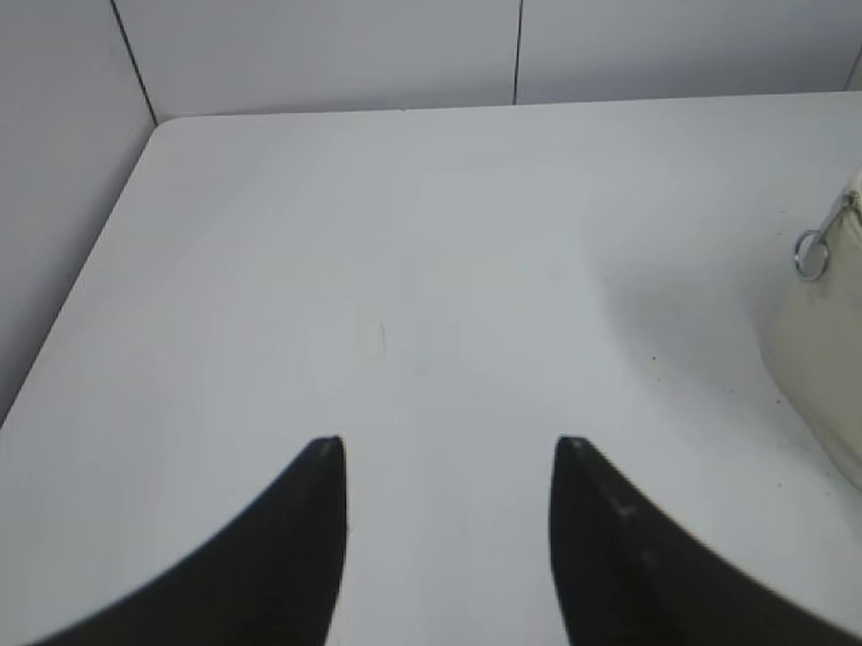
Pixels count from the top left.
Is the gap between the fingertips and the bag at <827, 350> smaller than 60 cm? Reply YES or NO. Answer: YES
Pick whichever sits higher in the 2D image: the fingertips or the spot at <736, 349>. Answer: the spot at <736, 349>
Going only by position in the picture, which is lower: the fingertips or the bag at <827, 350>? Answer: the fingertips
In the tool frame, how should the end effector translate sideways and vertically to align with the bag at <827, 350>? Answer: right by 22.0 cm / down by 8.9 cm
